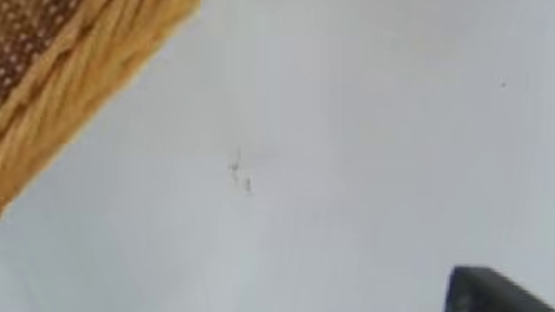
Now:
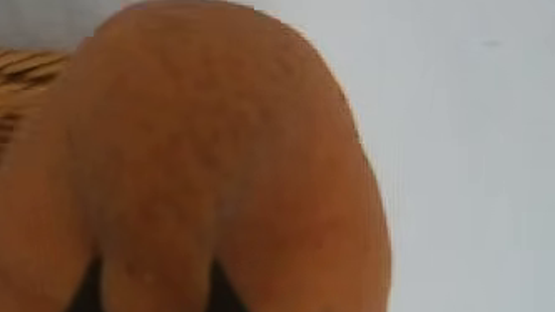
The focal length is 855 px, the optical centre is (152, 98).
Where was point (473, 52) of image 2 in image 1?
out of view
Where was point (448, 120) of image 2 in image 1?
out of view
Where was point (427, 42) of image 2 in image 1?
out of view
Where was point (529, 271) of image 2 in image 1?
out of view
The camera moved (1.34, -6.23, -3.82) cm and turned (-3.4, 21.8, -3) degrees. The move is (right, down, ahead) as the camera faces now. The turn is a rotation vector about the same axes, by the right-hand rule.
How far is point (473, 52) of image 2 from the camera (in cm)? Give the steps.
Same point in image 1: out of view, so can't triangulate
Estimated depth ≈ 29.7 cm
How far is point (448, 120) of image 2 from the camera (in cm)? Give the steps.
Same point in image 1: out of view, so can't triangulate
Estimated depth ≈ 30.2 cm
